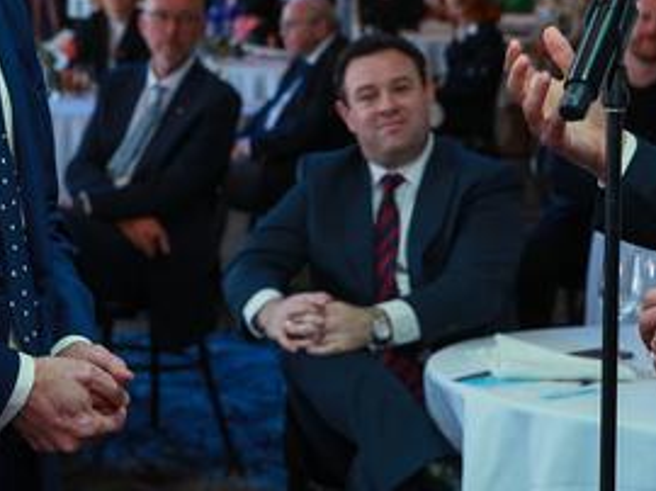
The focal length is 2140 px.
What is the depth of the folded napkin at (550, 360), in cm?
390.4
